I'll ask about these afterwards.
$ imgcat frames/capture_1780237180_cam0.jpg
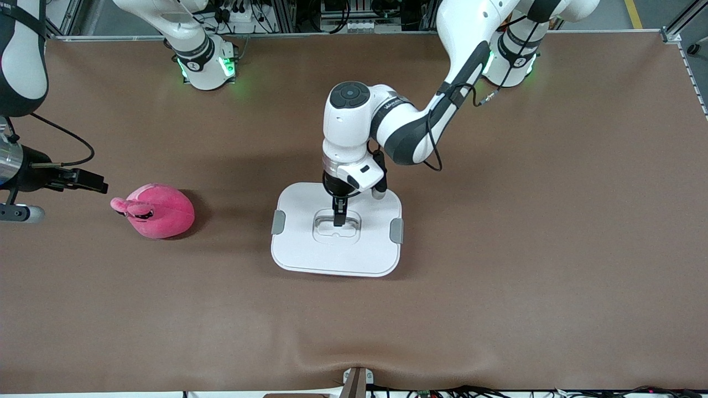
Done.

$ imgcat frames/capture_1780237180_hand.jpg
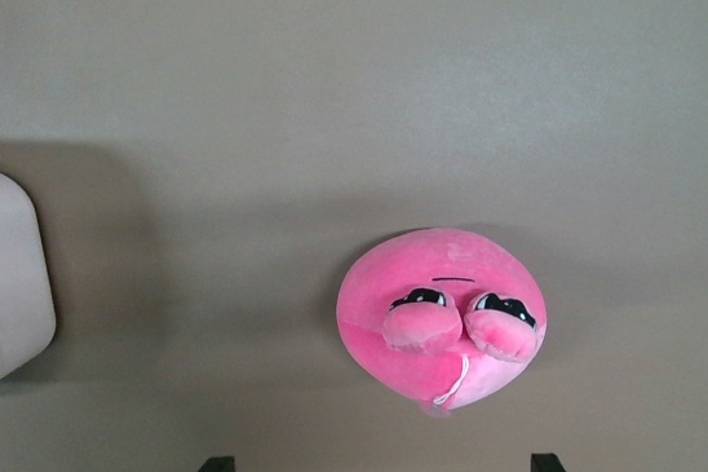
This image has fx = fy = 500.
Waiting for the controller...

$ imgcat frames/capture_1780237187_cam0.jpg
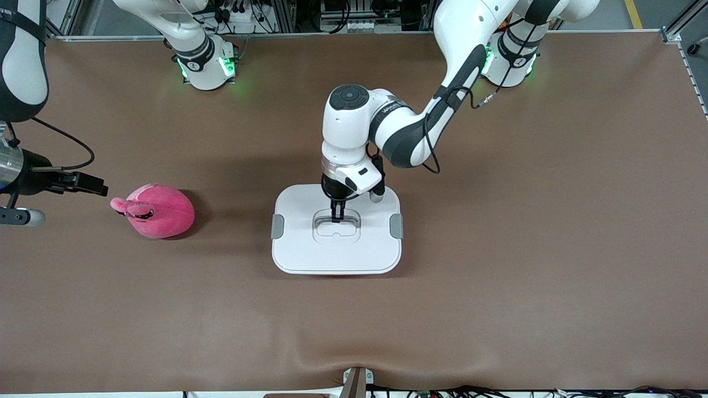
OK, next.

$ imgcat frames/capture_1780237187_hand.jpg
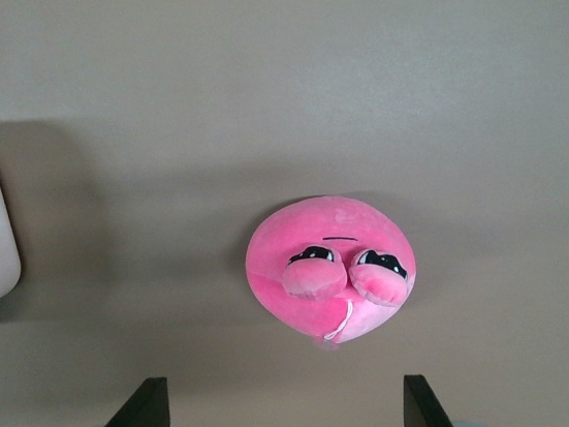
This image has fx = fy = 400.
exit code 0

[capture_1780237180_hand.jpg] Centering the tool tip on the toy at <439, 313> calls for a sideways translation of 3 cm to the right.
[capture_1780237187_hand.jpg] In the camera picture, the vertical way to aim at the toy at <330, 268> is up.
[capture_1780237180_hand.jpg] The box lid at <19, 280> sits 45 cm from the gripper's fingertips.
